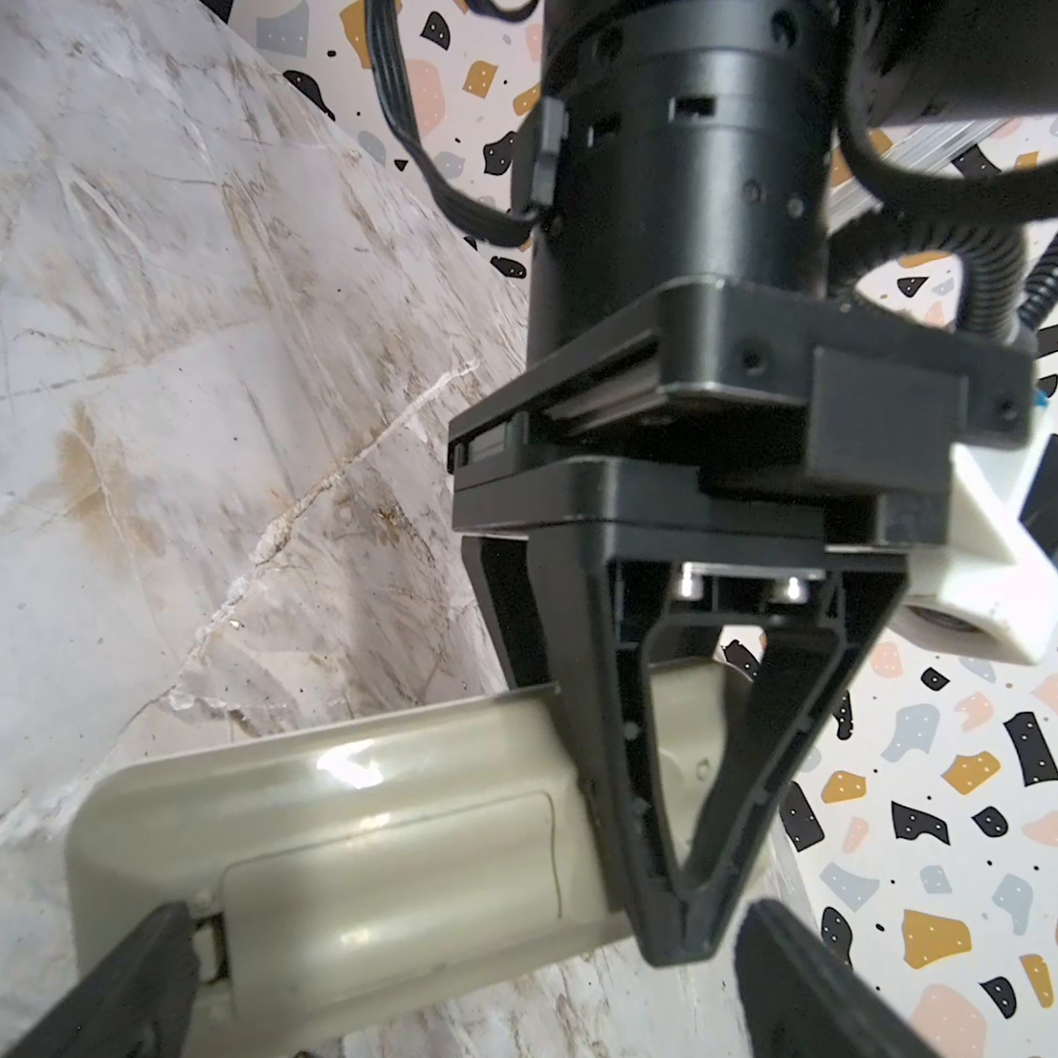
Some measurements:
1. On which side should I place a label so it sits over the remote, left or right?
Left.
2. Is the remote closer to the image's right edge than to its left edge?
No.
